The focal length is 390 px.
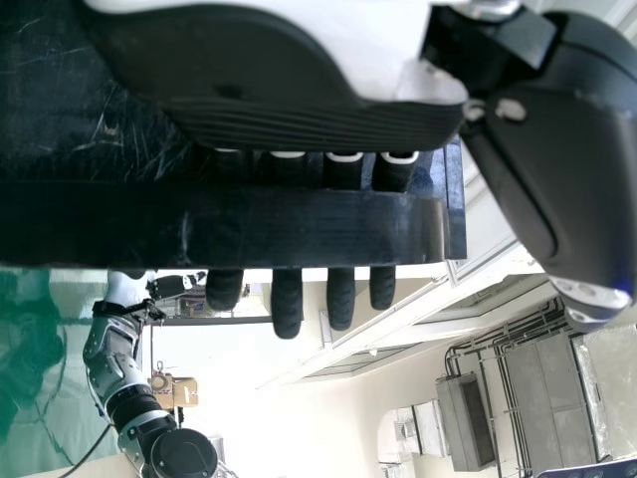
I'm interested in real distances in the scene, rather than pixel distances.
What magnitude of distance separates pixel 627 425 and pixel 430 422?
6.968 feet

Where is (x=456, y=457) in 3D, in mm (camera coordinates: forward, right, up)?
(3313, 1317, -2288)

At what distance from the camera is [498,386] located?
3.27 m

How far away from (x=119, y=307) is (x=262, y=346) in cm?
299.8

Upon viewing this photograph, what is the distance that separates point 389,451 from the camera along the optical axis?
4208 millimetres

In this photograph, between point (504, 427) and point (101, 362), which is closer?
point (101, 362)

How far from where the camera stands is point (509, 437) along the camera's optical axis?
300.2 centimetres

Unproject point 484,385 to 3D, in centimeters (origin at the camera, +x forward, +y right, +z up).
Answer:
(343.6, 157.9, -155.1)

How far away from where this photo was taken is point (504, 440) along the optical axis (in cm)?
304.3

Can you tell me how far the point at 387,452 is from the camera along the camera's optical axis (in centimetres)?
424.9

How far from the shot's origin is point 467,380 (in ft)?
11.63

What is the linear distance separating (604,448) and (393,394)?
2.65 meters

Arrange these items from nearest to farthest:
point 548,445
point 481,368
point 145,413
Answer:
point 145,413
point 548,445
point 481,368

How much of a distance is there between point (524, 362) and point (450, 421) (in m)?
1.00

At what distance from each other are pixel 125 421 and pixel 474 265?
0.97 metres

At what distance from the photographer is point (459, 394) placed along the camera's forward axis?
11.341 ft

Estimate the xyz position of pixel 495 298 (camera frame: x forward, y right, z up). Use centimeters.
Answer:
(344.2, 162.9, -65.6)

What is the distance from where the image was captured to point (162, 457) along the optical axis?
294 millimetres

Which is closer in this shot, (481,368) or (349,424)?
(481,368)

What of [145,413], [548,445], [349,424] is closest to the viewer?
[145,413]

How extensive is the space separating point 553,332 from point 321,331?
6.745 feet

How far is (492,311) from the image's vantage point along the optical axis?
343.9 centimetres

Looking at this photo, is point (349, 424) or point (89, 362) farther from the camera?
point (349, 424)
